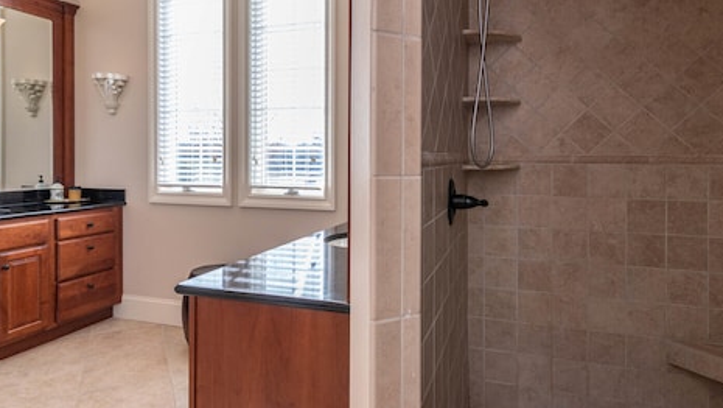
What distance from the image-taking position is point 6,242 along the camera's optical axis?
281 centimetres

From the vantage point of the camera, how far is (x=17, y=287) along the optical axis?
2.88 m

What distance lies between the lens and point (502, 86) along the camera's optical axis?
231 cm

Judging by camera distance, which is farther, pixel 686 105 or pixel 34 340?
pixel 34 340

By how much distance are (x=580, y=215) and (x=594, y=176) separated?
0.19 metres

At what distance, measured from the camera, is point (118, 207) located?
3647mm

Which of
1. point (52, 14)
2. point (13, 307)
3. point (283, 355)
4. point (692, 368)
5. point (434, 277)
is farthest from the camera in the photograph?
point (52, 14)

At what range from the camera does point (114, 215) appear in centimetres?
362

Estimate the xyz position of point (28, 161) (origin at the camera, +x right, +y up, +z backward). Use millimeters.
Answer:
(-2471, 317, -3479)

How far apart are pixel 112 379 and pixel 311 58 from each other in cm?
224

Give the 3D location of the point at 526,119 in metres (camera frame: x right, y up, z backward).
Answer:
(0.76, 0.40, -2.30)

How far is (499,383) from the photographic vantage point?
7.90 feet

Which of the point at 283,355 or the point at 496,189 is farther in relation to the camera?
the point at 496,189

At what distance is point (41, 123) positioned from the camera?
11.5ft

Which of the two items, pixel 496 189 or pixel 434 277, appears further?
pixel 496 189

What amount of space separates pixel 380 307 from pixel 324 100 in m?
2.32

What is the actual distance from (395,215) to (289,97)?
2.38 metres

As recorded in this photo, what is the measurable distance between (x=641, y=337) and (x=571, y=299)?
311mm

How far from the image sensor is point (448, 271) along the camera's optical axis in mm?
1738

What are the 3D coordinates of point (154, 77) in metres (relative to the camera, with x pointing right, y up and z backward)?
(-1.54, 0.94, -3.50)

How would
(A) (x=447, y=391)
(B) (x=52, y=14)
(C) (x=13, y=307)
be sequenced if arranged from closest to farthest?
(A) (x=447, y=391) < (C) (x=13, y=307) < (B) (x=52, y=14)

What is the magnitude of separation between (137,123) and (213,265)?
1278 millimetres

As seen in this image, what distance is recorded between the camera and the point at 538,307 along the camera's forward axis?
2353 mm
